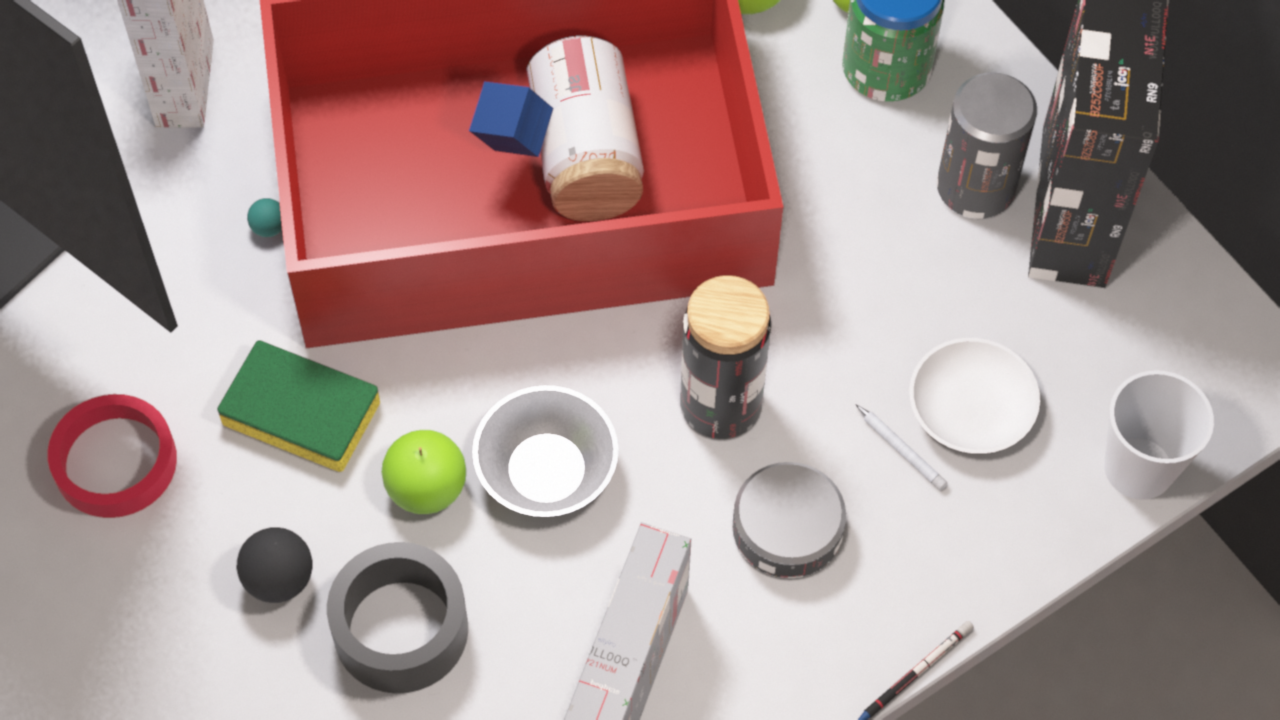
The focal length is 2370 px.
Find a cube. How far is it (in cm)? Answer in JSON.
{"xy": [511, 119], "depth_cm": 187.0}
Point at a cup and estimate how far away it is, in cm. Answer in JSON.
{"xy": [1156, 431], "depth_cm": 183.7}
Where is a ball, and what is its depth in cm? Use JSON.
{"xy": [265, 217], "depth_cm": 191.0}
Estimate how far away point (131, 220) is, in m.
1.62
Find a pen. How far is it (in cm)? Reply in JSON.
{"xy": [916, 671], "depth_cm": 175.3}
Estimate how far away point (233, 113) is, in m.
1.99
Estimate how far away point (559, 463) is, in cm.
183.6
